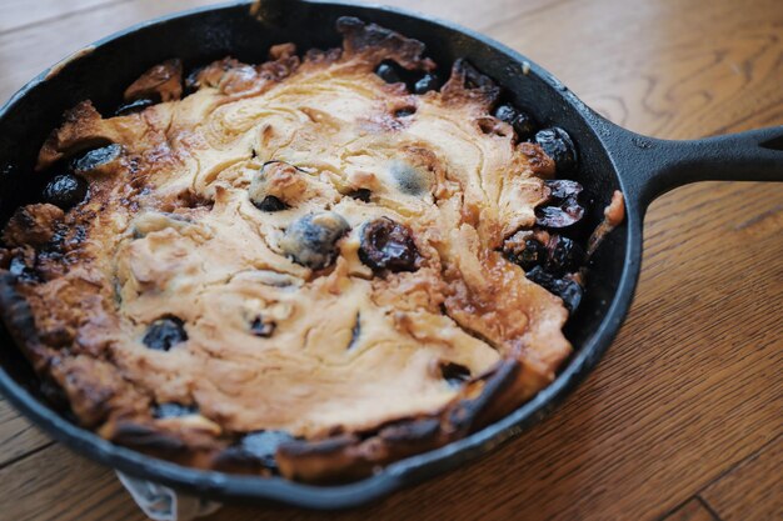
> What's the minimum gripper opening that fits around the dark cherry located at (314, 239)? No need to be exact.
~0.02 meters
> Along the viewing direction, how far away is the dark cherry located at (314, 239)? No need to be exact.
~0.33 meters
